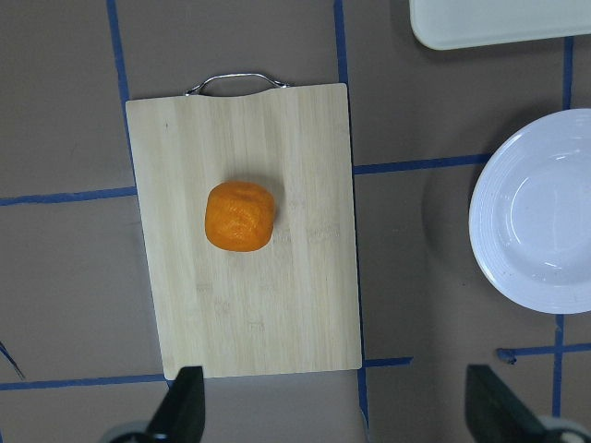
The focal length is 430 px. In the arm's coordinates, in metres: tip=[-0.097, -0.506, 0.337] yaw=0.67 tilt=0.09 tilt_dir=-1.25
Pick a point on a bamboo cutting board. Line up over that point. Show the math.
Bamboo cutting board: pixel (273, 309)
Where the gripper would land: (317, 220)
Gap right in the image ~ -0.052 m
Gap up in the image ~ -0.107 m
Image right, in the arm's axes = (cos(yaw), sin(yaw)) = (cos(0.67), sin(0.67)) = (0.784, 0.621)
Image up, in the arm's axes = (-sin(yaw), cos(yaw)) = (-0.621, 0.784)
Move = gap right * image right + gap up * image up = -0.052 * (0.784, 0.621) + (-0.107) * (-0.621, 0.784) = (0.026, -0.116) m
Goal = tip + move = (-0.097, -0.506) + (0.026, -0.116) = (-0.071, -0.622) m
Distance to move = sqrt(0.026**2 + (-0.116)**2) = 0.119 m
Lined up already (within 0.02 m)? 0.119 >= 0.02, so no
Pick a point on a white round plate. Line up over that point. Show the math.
White round plate: pixel (530, 207)
Where the gripper would land: (317, 220)
Gap right in the image ~ 0.237 m
Gap up in the image ~ 0.014 m
Image right, in the arm's axes = (cos(yaw), sin(yaw)) = (cos(0.67), sin(0.67)) = (0.784, 0.621)
Image up, in the arm's axes = (-sin(yaw), cos(yaw)) = (-0.621, 0.784)
Move = gap right * image right + gap up * image up = 0.237 * (0.784, 0.621) + 0.014 * (-0.621, 0.784) = (0.177, 0.158) m
Goal = tip + move = (-0.097, -0.506) + (0.177, 0.158) = (0.080, -0.348) m
Distance to move = sqrt(0.177**2 + 0.158**2) = 0.237 m
Lined up already (within 0.02 m)? 0.237 >= 0.02, so no
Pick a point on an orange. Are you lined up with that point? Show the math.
Orange: pixel (241, 207)
Where the gripper would land: (317, 220)
Gap right in the image ~ -0.076 m
Gap up in the image ~ 0.023 m
Image right, in the arm's axes = (cos(yaw), sin(yaw)) = (cos(0.67), sin(0.67)) = (0.784, 0.621)
Image up, in the arm's axes = (-sin(yaw), cos(yaw)) = (-0.621, 0.784)
Move = gap right * image right + gap up * image up = -0.076 * (0.784, 0.621) + 0.023 * (-0.621, 0.784) = (-0.074, -0.029) m
Goal = tip + move = (-0.097, -0.506) + (-0.074, -0.029) = (-0.171, -0.535) m
Distance to move = sqrt((-0.074)**2 + (-0.029)**2) = 0.079 m
Lined up (within 0.02 m)? 0.079 >= 0.02, so no
